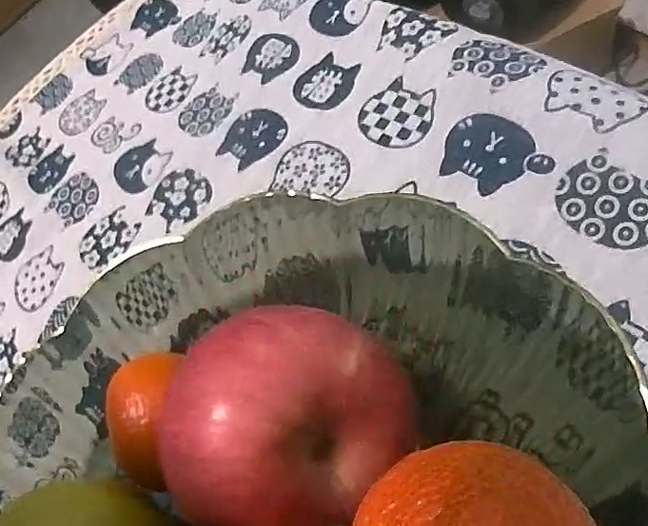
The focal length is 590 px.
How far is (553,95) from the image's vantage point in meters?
0.216

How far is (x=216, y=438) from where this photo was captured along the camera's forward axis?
0.133m

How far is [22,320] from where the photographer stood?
11.82 inches

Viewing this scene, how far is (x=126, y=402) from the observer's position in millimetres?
182

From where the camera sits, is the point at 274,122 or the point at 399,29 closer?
the point at 399,29

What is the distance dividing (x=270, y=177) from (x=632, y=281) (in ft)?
0.556

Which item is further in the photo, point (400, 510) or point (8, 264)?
point (8, 264)

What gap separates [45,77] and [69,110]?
2.50 inches

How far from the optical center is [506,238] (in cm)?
20.8

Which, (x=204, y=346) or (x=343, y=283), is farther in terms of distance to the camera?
(x=343, y=283)

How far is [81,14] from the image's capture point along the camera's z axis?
170.3 cm

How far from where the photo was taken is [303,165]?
0.273 m

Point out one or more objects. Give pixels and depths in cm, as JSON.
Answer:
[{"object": "box", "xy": [574, 30], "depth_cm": 67.2}, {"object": "apple", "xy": [285, 436], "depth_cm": 13.1}]

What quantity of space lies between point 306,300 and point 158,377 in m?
0.070

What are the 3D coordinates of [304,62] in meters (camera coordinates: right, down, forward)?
(-0.015, -0.109, 0.307)

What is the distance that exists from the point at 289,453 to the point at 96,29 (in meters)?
0.424

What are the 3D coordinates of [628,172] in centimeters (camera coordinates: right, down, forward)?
(10.5, -3.7, 18.8)

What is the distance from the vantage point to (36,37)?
1.778 metres
